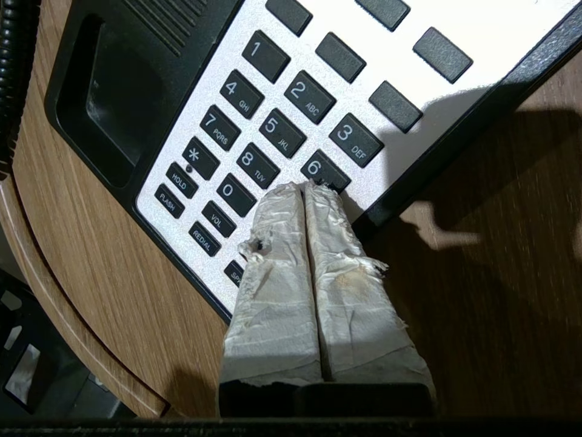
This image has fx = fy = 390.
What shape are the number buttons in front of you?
They are roughly rectangular with slightly rounded corners.
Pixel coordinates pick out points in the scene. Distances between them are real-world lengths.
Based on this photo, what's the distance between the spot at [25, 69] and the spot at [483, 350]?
27.6 centimeters
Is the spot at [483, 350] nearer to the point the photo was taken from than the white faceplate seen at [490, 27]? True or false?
false
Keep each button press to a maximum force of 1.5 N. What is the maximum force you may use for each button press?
The maximum force is 1.5 N.
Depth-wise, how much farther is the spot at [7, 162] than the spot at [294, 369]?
17.5 centimeters
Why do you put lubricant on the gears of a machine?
Lubricant reduces friction and wear between the gear teeth as they turn.
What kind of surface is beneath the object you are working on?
It is a brown surface with a wood-grain look.
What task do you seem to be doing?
I seem to be reaching down to press a button on a desk phone.
